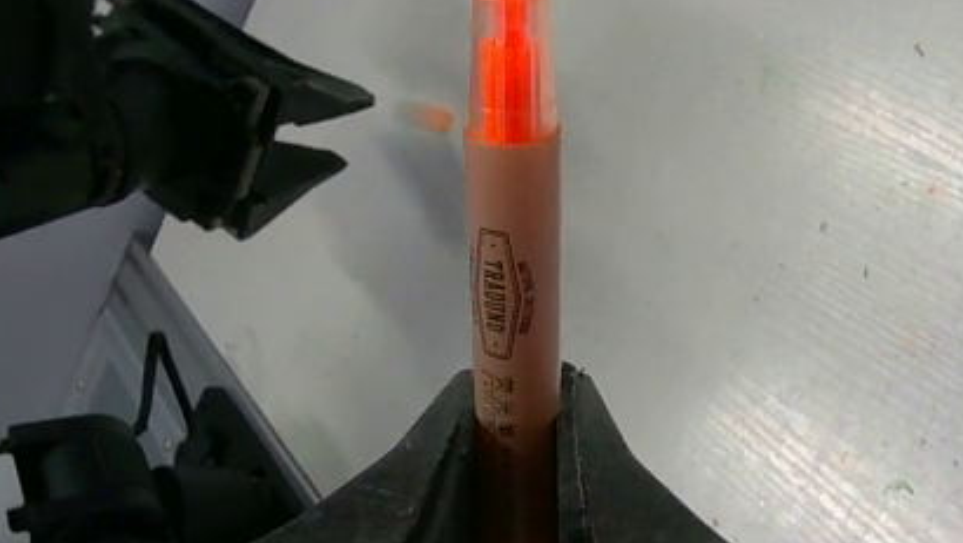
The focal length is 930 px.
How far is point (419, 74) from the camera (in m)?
0.547
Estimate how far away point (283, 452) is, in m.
0.576
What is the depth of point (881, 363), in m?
0.342
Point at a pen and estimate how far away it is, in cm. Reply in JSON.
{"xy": [515, 104], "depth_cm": 9.8}
